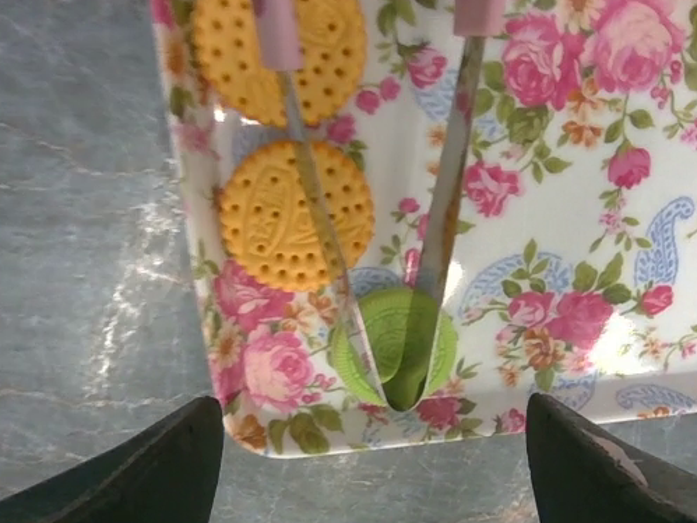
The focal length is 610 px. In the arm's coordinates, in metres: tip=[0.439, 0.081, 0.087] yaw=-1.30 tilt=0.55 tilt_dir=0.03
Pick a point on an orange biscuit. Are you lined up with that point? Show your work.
Orange biscuit: at (327, 80)
Spot straight below the gripper: (346, 321)
Gap right in the image ≈ -0.005 m
Gap up in the image ≈ 0.077 m
Image right, in the arm's axes = (cos(yaw), sin(yaw)) = (cos(-1.30), sin(-1.30)) = (0.267, -0.964)
Image up, in the arm's axes = (-sin(yaw), cos(yaw)) = (0.964, 0.267)
Move = gap right × image right + gap up × image up = -0.005 × (0.267, -0.964) + 0.077 × (0.964, 0.267) = (0.073, 0.025) m
Goal = tip + move = (0.439, 0.081) + (0.073, 0.025) = (0.512, 0.106) m
Length of the move = √(0.073² + 0.025²) = 0.077 m
Lined up (within 0.02 m)? 0.077 ≥ 0.02, so no
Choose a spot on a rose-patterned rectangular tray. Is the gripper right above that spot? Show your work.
Rose-patterned rectangular tray: at (655, 125)
Spot straight below the gripper: (346, 321)
Gap right in the image ≈ 0.107 m
Gap up in the image ≈ 0.064 m
Image right, in the arm's axes = (cos(yaw), sin(yaw)) = (cos(-1.30), sin(-1.30)) = (0.267, -0.964)
Image up, in the arm's axes = (-sin(yaw), cos(yaw)) = (0.964, 0.267)
Move = gap right × image right + gap up × image up = 0.107 × (0.267, -0.964) + 0.064 × (0.964, 0.267) = (0.090, -0.086) m
Goal = tip + move = (0.439, 0.081) + (0.090, -0.086) = (0.529, -0.005) m
Length of the move = √(0.090² + (-0.086)²) = 0.124 m
Lined up (within 0.02 m)? 0.124 ≥ 0.02, so no
